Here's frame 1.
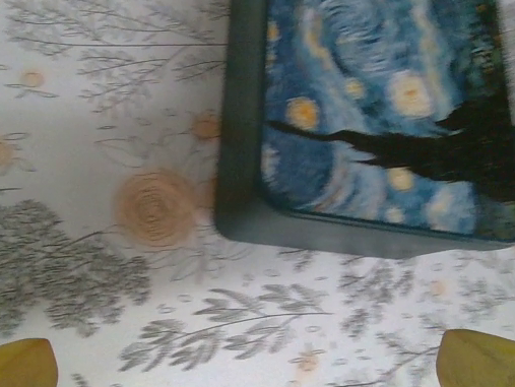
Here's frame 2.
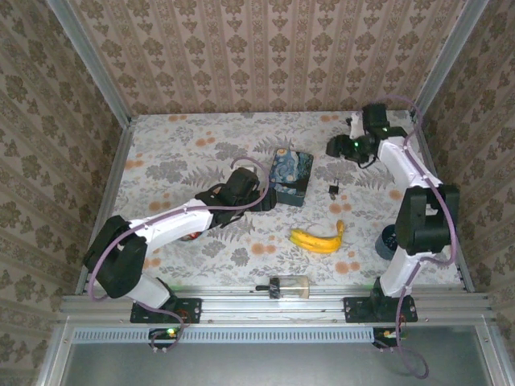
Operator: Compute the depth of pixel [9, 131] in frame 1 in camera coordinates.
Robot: roughly 18.3 cm
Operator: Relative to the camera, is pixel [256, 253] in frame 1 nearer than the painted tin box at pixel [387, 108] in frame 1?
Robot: no
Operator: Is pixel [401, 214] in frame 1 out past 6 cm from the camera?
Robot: yes
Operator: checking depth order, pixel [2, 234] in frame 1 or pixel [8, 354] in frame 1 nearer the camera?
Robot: pixel [8, 354] in frame 1
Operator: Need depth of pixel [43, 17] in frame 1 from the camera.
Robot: roughly 20.4 cm
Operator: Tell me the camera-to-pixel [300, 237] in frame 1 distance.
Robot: roughly 18.4 cm
